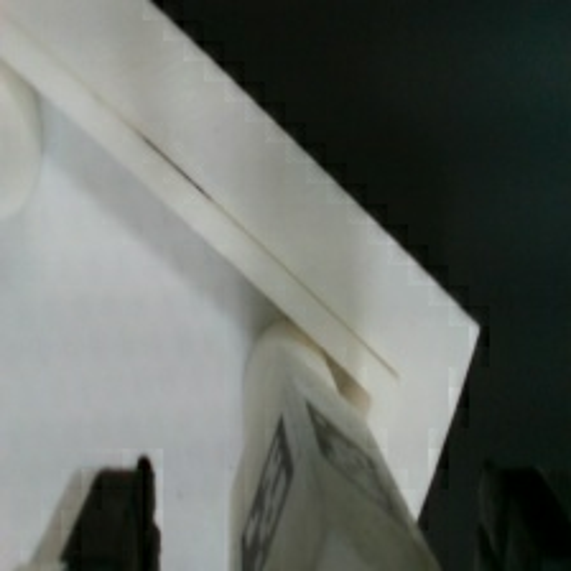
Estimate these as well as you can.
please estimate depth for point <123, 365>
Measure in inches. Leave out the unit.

5.8

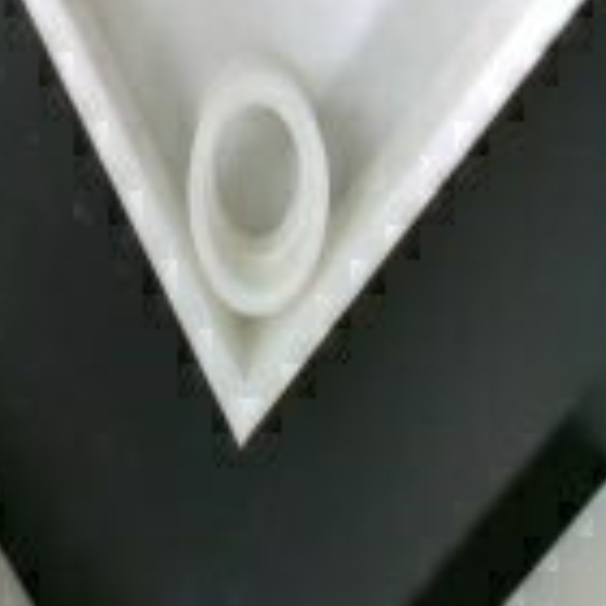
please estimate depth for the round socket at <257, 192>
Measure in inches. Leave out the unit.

7.1

